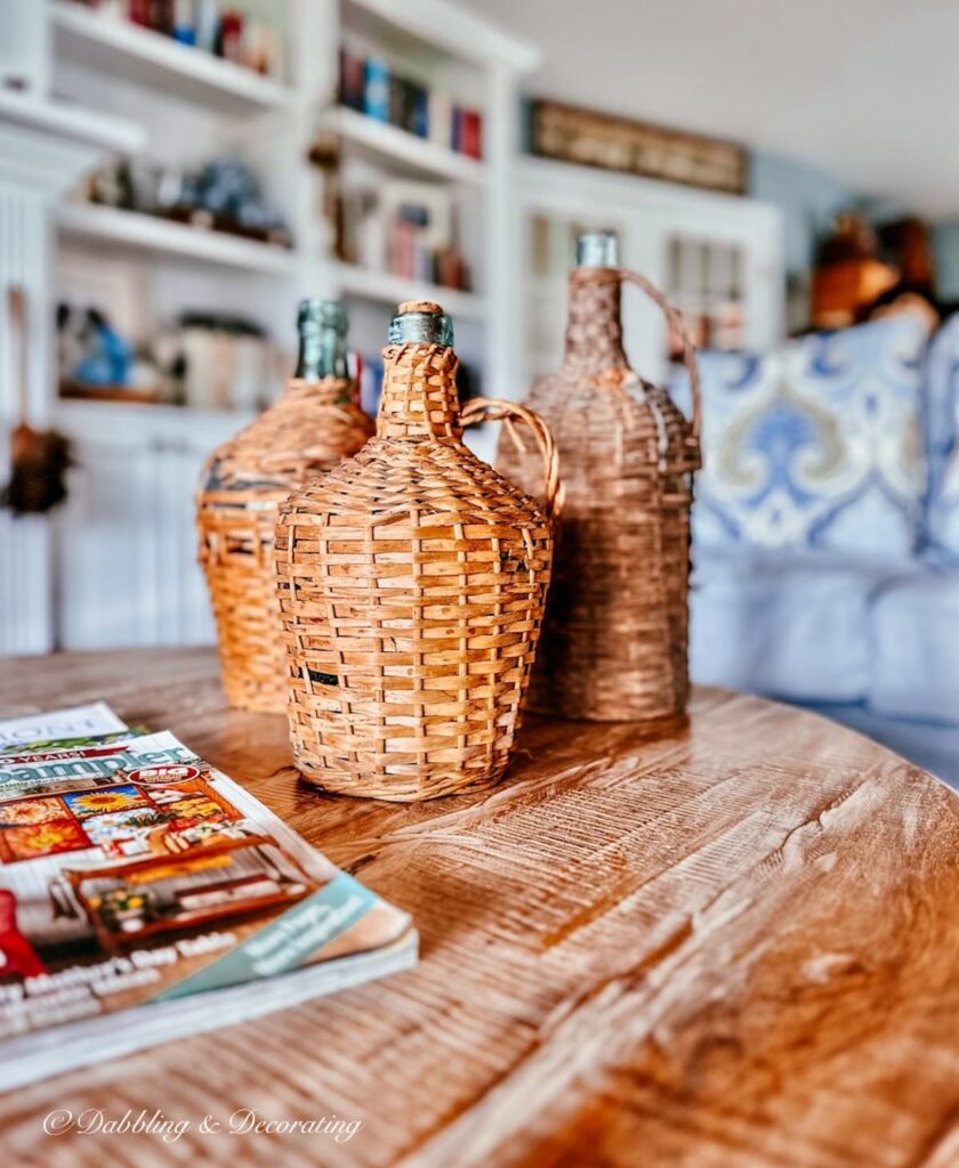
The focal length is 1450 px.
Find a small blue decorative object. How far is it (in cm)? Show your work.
Pixel: (103, 355)
Edges: (97, 313), (104, 384)
Size in the image = √((104 - 97)² + (384 - 313)²) = 71 px
Physical size ≈ 17.3 cm
Depth = focal length × physical size / size in the image = 1450 × 17.3 / 71 = 353.3 cm
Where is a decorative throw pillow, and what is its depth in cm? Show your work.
Pixel: (814, 443)
Edges: (694, 527), (921, 368)
Size in the image = √((921 - 694)² + (527 - 368)²) = 277 px
Physical size ≈ 57.2 cm
Depth = focal length × physical size / size in the image = 1450 × 57.2 / 277 = 299.4 cm
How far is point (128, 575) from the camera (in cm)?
342.6
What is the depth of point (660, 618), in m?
1.912
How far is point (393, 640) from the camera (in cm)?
168.9
